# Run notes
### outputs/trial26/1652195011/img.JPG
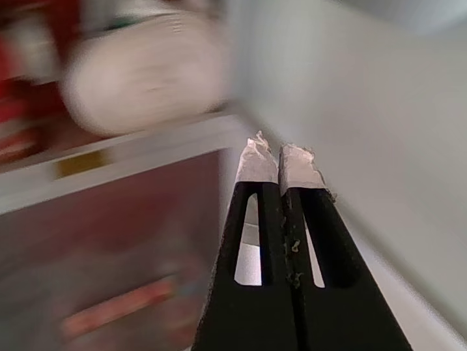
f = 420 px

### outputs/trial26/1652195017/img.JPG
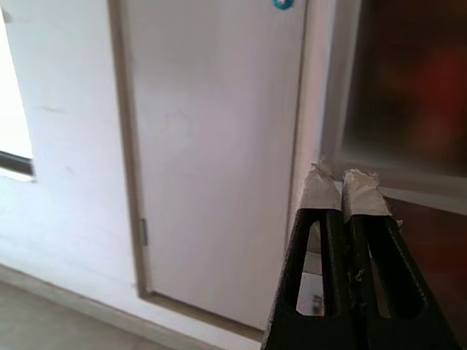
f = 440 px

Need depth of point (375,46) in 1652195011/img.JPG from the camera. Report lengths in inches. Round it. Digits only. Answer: 19
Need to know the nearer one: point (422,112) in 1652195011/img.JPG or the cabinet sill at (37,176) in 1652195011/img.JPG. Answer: point (422,112) in 1652195011/img.JPG
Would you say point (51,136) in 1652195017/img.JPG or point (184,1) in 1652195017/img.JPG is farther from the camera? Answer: point (51,136) in 1652195017/img.JPG
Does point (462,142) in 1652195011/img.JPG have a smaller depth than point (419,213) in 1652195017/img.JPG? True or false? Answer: true
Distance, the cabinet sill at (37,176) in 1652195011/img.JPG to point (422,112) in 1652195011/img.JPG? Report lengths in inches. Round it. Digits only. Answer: 23
